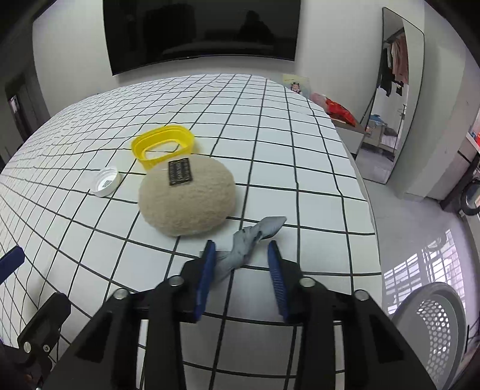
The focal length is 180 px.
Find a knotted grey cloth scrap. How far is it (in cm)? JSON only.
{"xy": [251, 240], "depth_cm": 12.6}
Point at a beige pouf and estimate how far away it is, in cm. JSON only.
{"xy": [187, 196], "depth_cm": 11.6}
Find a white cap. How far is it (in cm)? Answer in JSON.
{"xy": [106, 181], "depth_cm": 17.4}
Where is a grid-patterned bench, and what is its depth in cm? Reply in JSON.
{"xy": [300, 156], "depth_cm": 20.3}
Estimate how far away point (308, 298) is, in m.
0.067
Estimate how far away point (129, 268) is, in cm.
11.9
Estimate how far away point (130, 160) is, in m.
0.196
